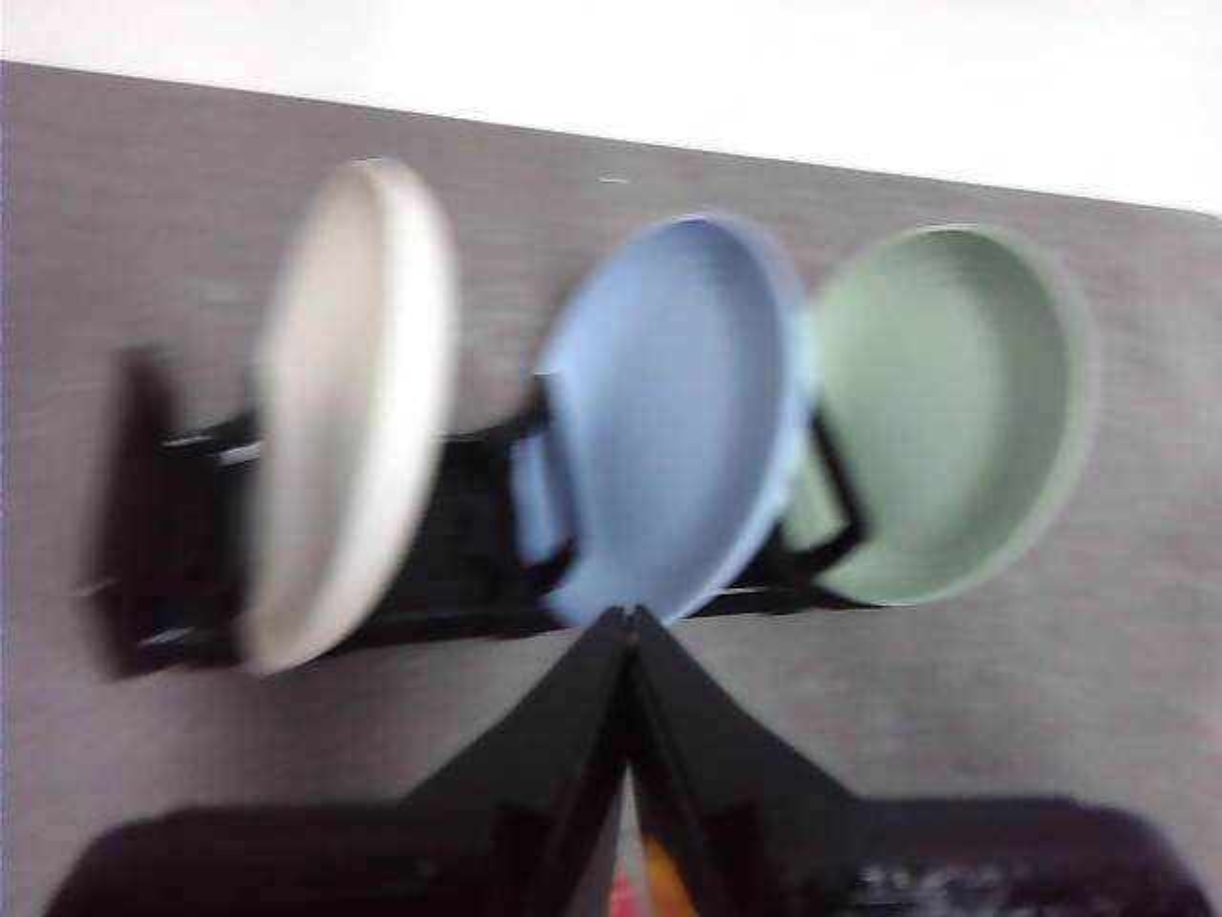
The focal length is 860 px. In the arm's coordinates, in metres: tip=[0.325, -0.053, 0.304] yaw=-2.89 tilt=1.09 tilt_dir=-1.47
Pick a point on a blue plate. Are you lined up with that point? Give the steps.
Blue plate: at (673, 409)
Going straight down, the gripper lands: below the image
Offset right in the image ≈ 0.076 m
Offset up in the image ≈ 0.240 m
Image right, in the arm's axes = (cos(yaw), sin(yaw)) = (cos(-2.89), sin(-2.89)) = (-0.969, -0.249)
Image up, in the arm's axes = (-sin(yaw), cos(yaw)) = (0.249, -0.969)
Move = offset right * image right + offset up * image up = 0.076 * (-0.969, -0.249) + 0.240 * (0.249, -0.969) = (-0.014, -0.251) m
Target = tip + move = (0.325, -0.053) + (-0.014, -0.251) = (0.311, -0.304) m
Length of the move = sqrt((-0.014)^2 + (-0.251)^2) = 0.251 m
Lined up (within 0.02 m)? 0.251 >= 0.02, so no
